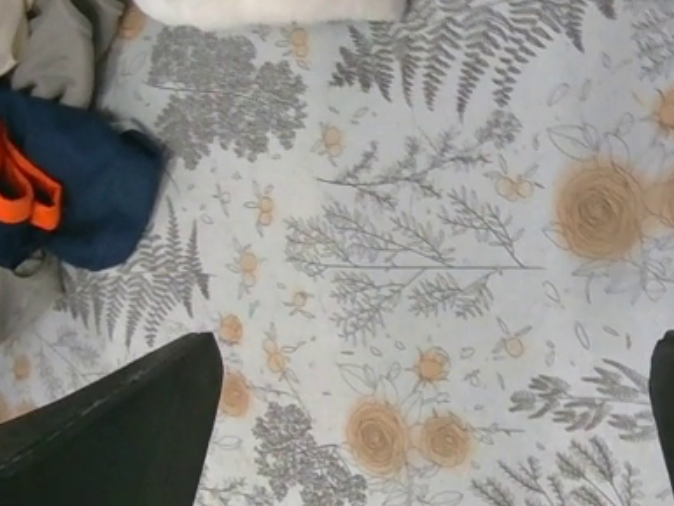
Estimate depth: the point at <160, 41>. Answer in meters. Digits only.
0.490
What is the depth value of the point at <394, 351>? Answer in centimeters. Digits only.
40.0
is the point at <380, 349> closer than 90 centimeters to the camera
Yep
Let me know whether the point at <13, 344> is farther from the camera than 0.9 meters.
Nope
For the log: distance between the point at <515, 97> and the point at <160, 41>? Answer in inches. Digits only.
9.7
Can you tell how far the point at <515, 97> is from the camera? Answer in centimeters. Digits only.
34.9
